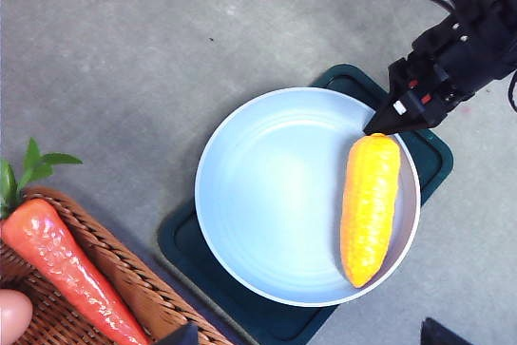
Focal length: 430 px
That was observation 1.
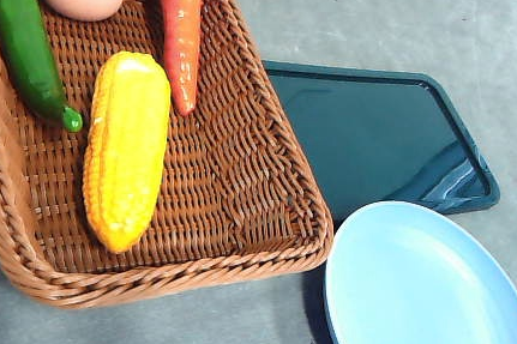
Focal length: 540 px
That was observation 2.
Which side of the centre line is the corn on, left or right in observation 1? right
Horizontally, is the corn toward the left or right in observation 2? left
